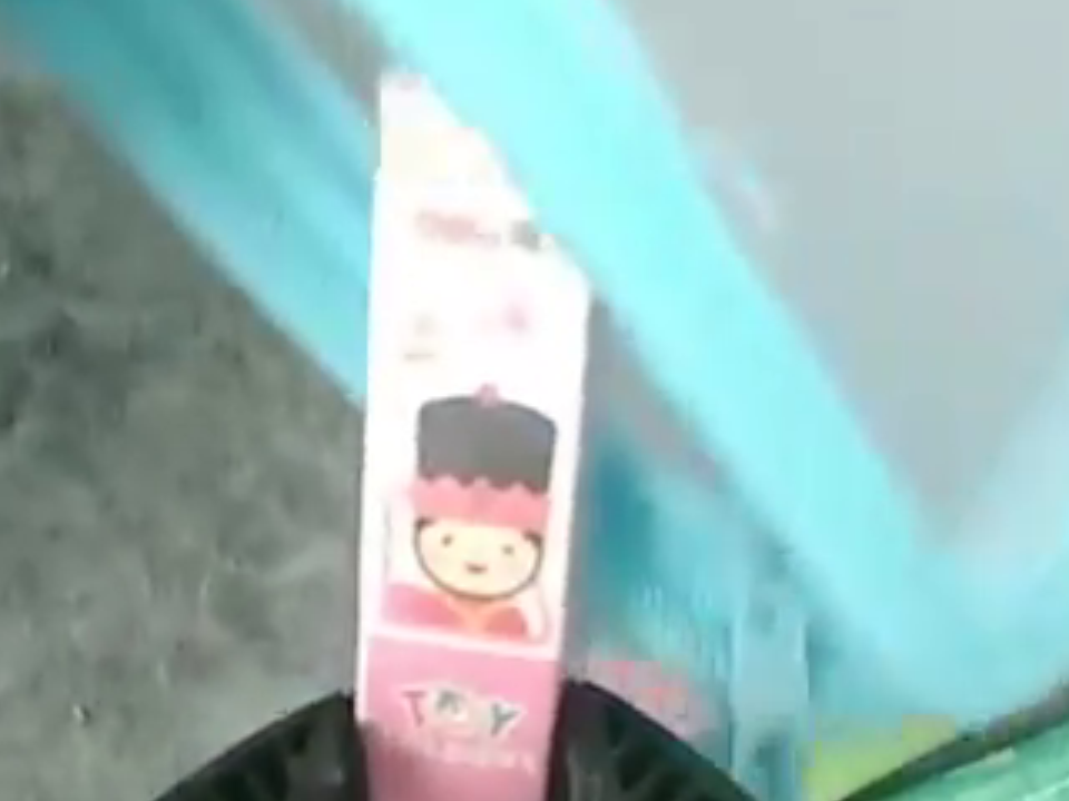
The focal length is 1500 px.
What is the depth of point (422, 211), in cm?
11.7
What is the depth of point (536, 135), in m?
0.12
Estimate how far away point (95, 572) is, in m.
0.23
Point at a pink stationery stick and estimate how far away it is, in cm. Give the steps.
Position in the image: (479, 302)
Edges: (367, 458), (580, 467)
Size in the image = √((580 − 367)² + (467 − 458)²) = 213 px
True size ≈ 1.8 cm
Depth = focal length × true size ÷ size in the image = 1500 × 1.8 ÷ 213 = 12.7 cm
